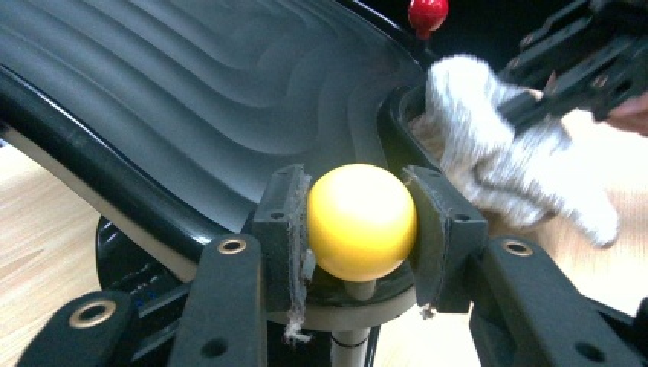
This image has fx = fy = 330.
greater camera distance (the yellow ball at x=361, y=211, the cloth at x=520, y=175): The cloth.
